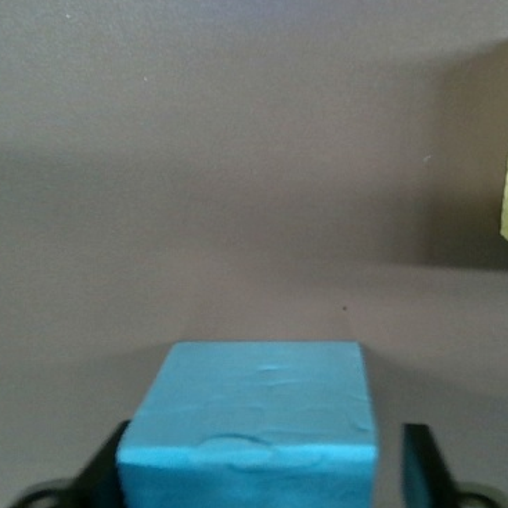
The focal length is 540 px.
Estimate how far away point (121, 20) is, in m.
0.151
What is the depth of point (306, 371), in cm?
16.1
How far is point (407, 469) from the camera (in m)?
0.144
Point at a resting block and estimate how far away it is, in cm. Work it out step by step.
Location: (248, 447)
Opposite edges: (118, 460), (375, 460)
Span in the image = 375 − 118 = 257 px
True span ≈ 6.0 cm
Depth = focal length × true span / span in the image = 540 × 6.0 / 257 = 12.6 cm
